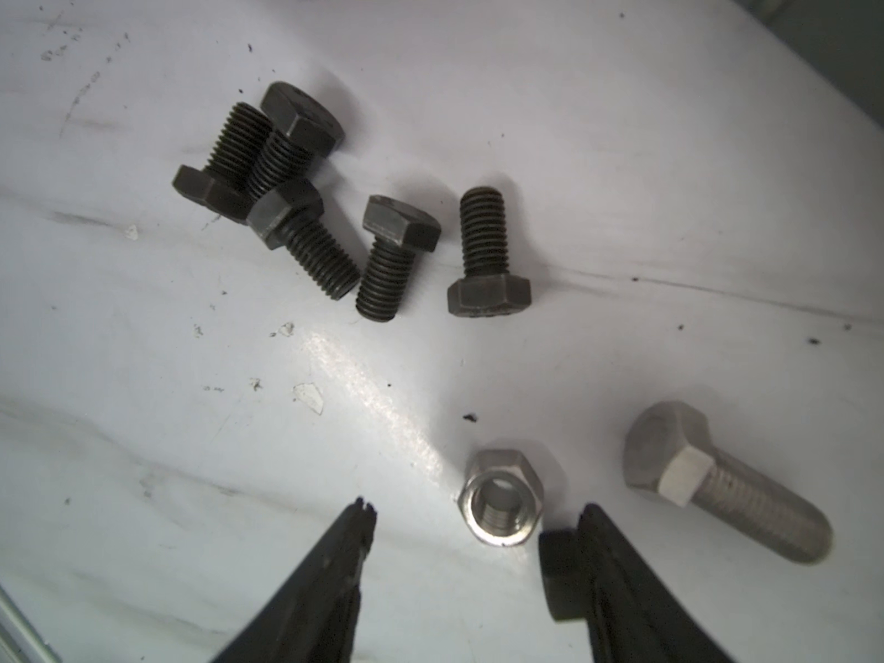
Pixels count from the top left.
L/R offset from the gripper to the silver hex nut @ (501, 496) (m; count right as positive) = 0.011
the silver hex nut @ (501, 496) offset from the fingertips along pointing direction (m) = 0.020
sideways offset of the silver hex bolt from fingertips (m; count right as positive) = 0.065
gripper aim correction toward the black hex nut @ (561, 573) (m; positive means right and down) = 0.026, 0.018
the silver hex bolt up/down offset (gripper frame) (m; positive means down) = -0.008
